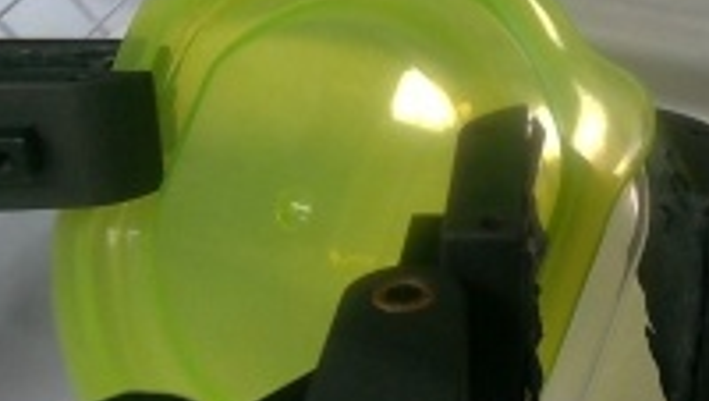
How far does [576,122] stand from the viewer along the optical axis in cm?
9.7

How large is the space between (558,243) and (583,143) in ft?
0.043

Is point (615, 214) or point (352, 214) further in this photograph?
point (352, 214)

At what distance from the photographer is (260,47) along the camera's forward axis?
14.0cm

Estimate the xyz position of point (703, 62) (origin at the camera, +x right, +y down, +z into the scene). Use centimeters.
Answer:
(9.2, -3.6, 19.0)

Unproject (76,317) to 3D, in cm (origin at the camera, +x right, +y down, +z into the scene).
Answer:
(-4.5, 1.9, 14.3)

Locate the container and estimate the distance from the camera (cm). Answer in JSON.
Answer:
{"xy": [310, 196], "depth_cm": 12.8}

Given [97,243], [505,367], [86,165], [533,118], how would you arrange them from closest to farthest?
1. [505,367]
2. [533,118]
3. [86,165]
4. [97,243]

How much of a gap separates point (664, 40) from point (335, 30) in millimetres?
112

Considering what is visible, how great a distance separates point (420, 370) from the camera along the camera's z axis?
6.3 cm

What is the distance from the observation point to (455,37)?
0.116 m

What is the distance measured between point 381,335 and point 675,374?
0.035m

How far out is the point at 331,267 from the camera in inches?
4.84

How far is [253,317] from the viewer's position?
0.420ft

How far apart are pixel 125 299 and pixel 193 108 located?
0.112 feet

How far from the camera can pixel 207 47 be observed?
14.5cm

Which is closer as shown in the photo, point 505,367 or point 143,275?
point 505,367

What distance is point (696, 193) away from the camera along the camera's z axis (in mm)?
76
